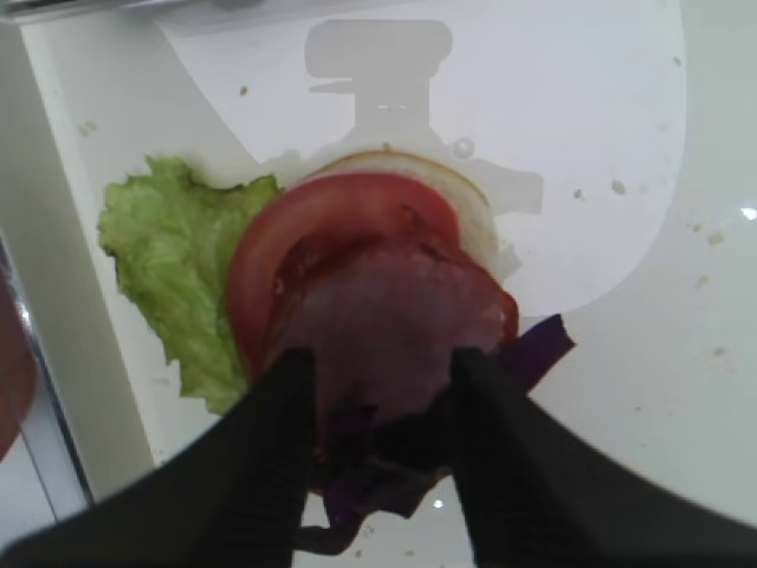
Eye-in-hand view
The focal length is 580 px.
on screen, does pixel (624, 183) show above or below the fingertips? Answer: Above
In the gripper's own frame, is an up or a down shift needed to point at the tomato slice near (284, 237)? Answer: Up
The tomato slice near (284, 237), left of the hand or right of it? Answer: Left
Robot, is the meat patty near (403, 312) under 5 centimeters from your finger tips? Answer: Yep
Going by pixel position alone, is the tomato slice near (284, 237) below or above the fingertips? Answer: Above
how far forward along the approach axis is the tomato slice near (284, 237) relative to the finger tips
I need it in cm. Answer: 3.0 centimeters
